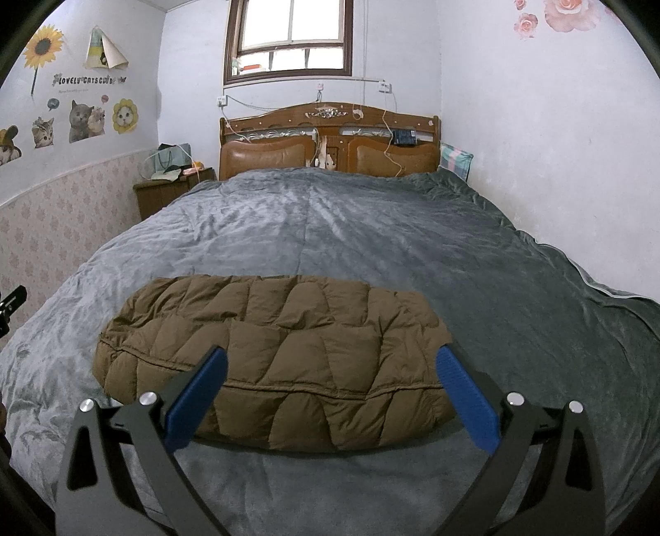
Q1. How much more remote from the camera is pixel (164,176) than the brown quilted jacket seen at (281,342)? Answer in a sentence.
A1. The difference in camera distance, pixel (164,176) minus the brown quilted jacket seen at (281,342), is 4.4 ft.

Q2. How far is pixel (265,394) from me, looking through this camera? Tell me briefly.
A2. Pixel (265,394) has a depth from the camera of 0.8 ft.

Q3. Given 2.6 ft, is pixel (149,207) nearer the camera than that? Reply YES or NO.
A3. NO

